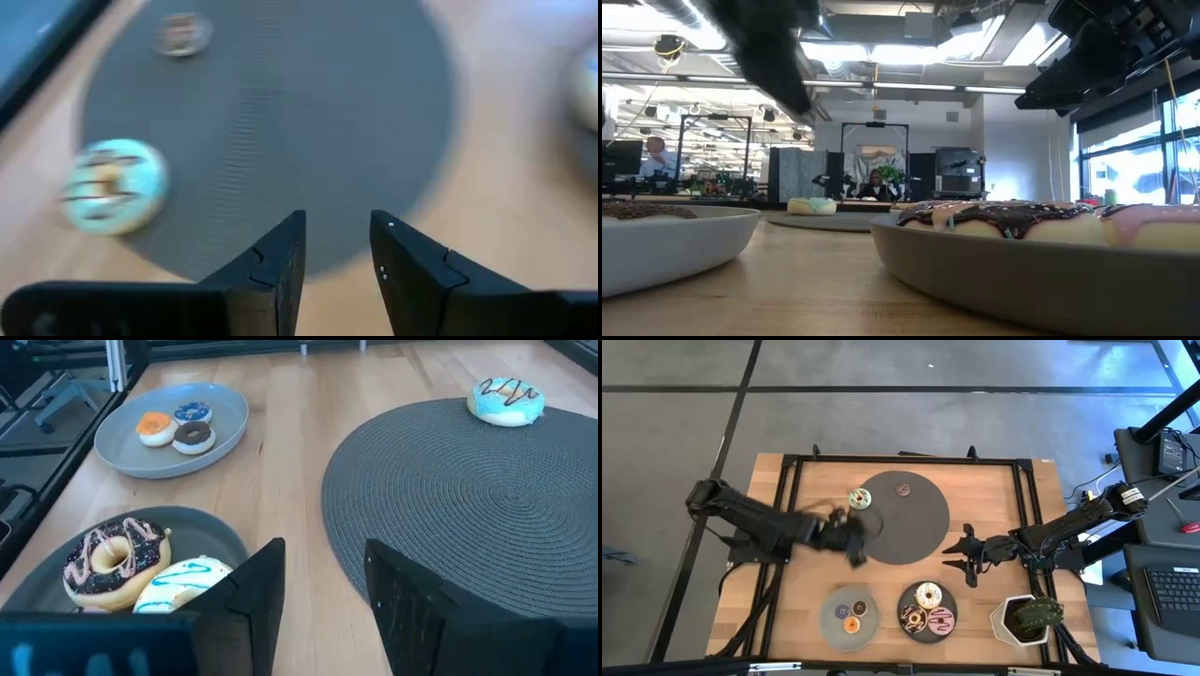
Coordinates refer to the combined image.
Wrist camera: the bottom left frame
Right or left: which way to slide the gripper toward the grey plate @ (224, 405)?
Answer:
left
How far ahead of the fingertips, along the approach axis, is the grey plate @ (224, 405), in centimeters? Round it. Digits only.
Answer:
36
